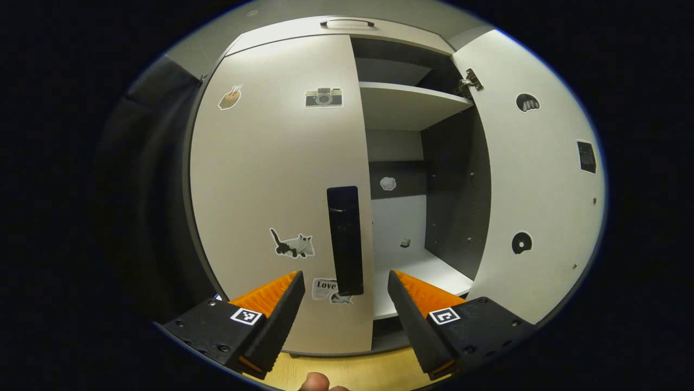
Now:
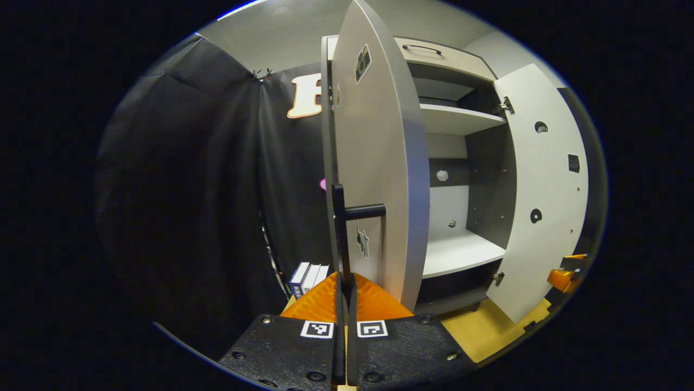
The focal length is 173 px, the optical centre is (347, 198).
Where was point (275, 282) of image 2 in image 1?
hidden
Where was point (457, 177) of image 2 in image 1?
[409, 185]
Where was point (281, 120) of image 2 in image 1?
hidden
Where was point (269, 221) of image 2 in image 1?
hidden
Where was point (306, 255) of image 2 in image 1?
hidden
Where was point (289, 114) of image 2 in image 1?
hidden
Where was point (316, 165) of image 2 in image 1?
hidden
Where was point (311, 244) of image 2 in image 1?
hidden
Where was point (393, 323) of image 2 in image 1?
on the gripper
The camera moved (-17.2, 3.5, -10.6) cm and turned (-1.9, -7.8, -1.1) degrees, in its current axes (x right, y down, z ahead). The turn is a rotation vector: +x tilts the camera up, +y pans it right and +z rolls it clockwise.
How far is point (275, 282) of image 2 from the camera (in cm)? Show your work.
Same point in image 1: hidden, so can't triangulate
Estimated depth ≈ 72.8 cm
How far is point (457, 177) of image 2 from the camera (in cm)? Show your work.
Same point in image 1: (409, 185)
Lens distortion: too large to triangulate
Estimated depth ≈ 57.2 cm
